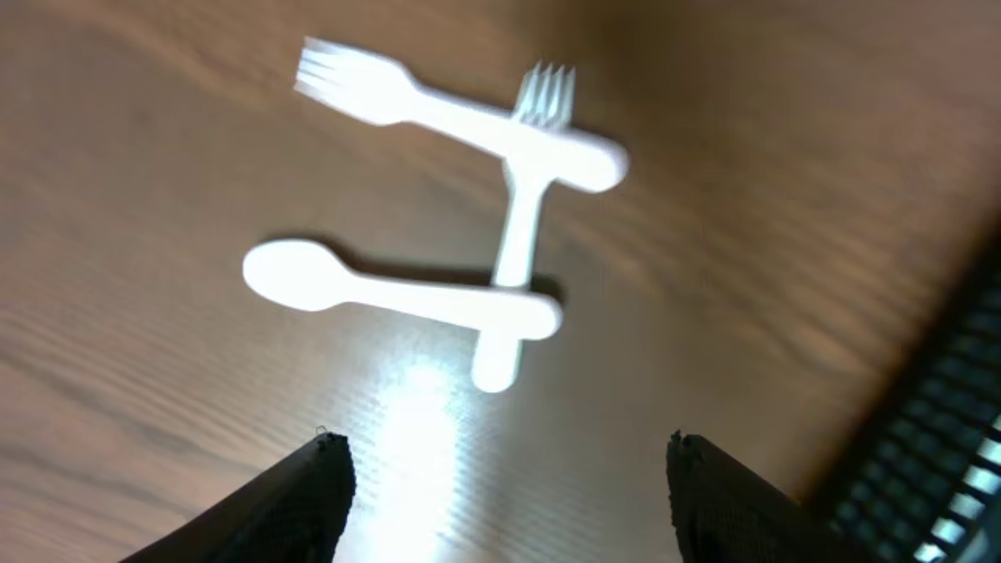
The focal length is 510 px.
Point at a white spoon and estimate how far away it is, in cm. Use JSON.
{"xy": [297, 274], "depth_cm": 25.5}
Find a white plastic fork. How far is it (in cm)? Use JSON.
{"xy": [352, 78], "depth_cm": 24.3}
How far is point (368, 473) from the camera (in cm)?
28.4
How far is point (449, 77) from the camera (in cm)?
24.4
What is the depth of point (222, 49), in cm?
24.5
